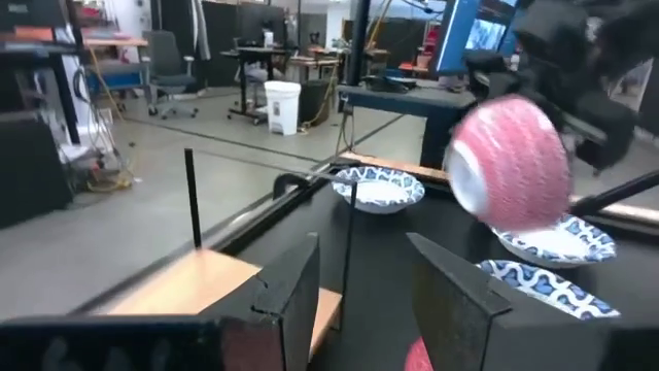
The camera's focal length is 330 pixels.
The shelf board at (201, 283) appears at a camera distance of 373 mm.
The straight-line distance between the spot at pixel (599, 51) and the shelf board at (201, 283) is 466 mm.
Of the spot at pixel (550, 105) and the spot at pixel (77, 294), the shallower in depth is the spot at pixel (550, 105).
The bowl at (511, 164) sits 237 mm from the camera.
